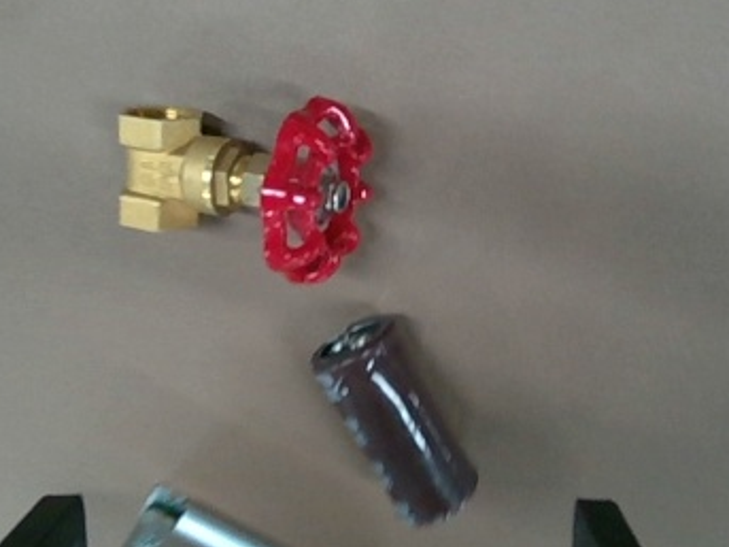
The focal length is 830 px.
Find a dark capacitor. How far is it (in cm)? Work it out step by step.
Position in the image: (396, 420)
Edge pixels: (346, 328), (443, 517)
Span in the image = sqrt((443 - 346)^2 + (517 - 328)^2) = 212 px
Real span ≈ 6.6 cm
Depth = focal length * real span / span in the image = 830 * 6.6 / 212 = 25.8 cm
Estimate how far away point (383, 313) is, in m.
0.269
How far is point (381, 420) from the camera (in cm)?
25.1
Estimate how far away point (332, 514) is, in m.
0.293
